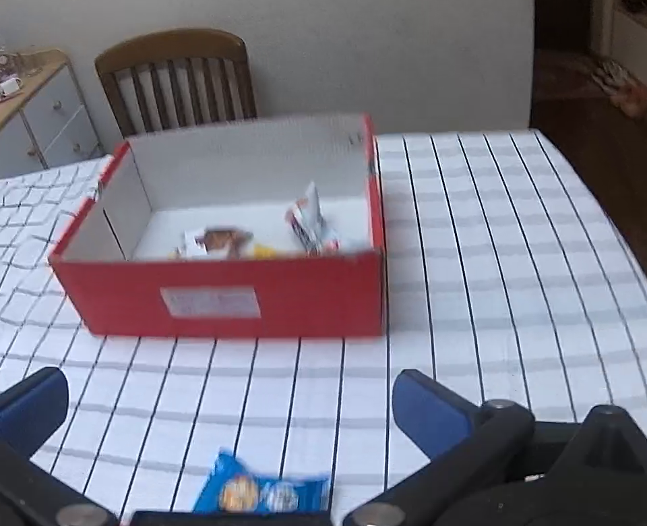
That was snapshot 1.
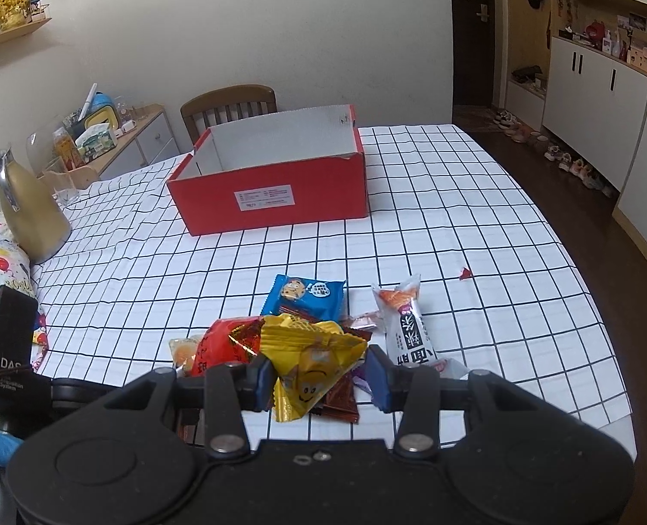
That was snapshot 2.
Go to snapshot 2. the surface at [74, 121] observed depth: 89 centimetres
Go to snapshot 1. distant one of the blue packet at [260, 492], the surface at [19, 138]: The surface at [19, 138]
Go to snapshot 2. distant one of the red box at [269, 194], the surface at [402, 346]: The red box at [269, 194]
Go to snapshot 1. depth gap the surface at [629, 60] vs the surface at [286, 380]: 187 centimetres
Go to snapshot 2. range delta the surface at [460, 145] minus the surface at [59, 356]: 24 centimetres
